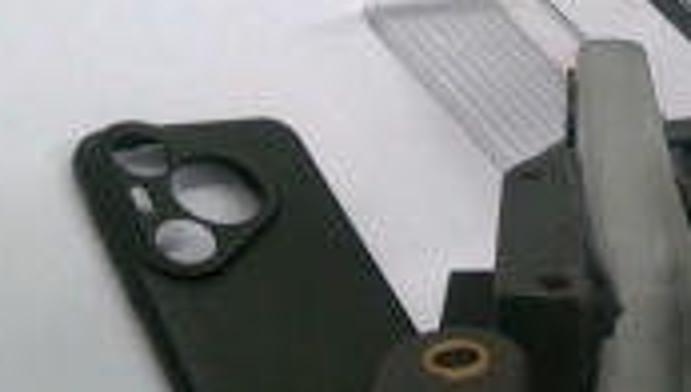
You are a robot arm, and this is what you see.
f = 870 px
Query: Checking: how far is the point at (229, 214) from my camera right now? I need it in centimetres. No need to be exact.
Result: Approx. 30 cm.
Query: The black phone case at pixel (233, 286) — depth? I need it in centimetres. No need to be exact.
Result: Approx. 27 cm.
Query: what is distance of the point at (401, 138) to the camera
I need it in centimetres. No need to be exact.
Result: Approx. 36 cm.
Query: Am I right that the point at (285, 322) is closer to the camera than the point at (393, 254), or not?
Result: Yes.
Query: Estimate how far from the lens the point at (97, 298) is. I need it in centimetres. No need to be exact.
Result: Approx. 27 cm.
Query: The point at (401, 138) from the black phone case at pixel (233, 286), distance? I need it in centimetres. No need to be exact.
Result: Approx. 12 cm.
